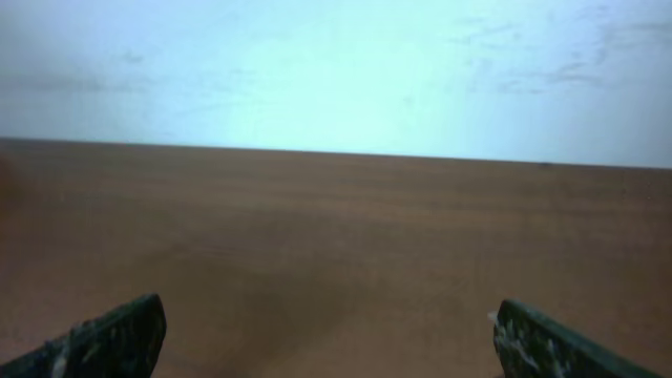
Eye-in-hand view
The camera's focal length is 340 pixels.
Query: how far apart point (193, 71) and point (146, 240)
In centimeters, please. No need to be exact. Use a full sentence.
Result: distance from point (193, 71) to point (146, 240) is roughly 28 cm
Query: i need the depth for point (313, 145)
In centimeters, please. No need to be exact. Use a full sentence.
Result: Seen from the camera, point (313, 145) lies at a depth of 61 cm.
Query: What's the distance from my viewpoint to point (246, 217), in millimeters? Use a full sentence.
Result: The range from the camera to point (246, 217) is 499 mm.
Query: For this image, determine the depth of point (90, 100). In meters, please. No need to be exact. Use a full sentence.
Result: In camera coordinates, point (90, 100) has a depth of 0.66 m.
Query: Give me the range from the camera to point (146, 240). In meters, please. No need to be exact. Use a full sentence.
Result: Point (146, 240) has a depth from the camera of 0.49 m.
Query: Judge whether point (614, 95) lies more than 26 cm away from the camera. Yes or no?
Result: yes
